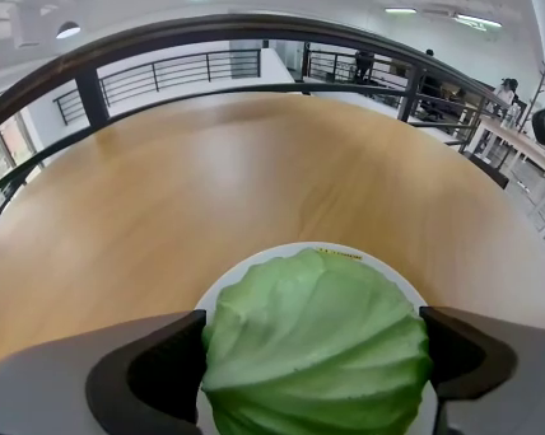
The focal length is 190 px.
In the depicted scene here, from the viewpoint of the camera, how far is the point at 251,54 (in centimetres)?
459.5

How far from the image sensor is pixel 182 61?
14.264ft

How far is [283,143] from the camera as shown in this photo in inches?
10.32

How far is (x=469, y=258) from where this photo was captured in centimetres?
11.2

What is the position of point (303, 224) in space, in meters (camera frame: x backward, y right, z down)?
(-0.157, 0.026, 0.006)

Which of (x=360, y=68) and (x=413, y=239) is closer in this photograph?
(x=413, y=239)

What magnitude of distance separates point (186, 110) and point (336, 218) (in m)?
0.450

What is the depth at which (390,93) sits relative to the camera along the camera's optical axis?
0.714 metres

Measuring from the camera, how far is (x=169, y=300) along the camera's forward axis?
119 millimetres

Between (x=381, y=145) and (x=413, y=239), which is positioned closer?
(x=413, y=239)

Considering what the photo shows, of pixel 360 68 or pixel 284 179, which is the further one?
pixel 360 68

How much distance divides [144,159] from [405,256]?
0.338m

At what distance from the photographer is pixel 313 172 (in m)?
0.209

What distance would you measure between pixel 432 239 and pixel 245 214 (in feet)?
0.559

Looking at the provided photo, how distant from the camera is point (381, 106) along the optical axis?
3.387 meters

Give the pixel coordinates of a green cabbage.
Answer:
(315,358)

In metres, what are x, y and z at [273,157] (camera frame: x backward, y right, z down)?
(-0.234, -0.001, -0.076)

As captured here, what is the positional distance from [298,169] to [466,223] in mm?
201
